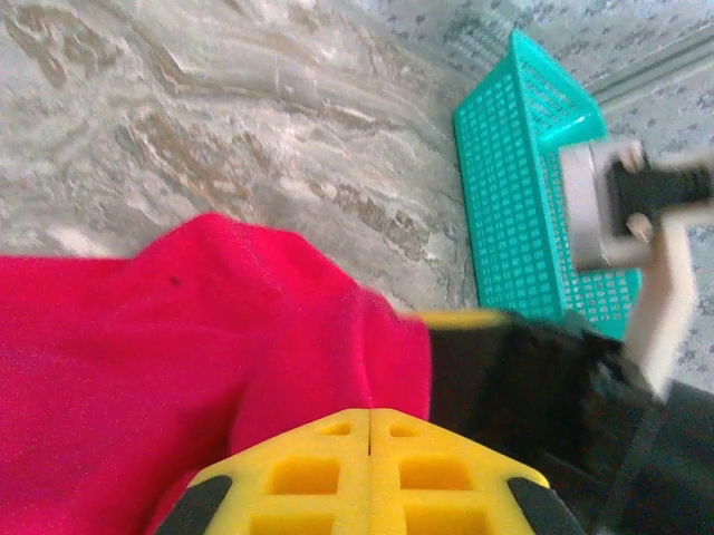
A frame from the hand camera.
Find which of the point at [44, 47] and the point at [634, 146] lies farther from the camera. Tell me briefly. The farther one is the point at [44, 47].
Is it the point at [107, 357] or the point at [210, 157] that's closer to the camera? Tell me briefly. Looks like the point at [107, 357].
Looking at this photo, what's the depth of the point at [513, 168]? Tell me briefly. It's 437 mm away.
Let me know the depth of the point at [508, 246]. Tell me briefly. 440 mm from the camera.
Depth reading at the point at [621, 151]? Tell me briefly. About 125 mm.
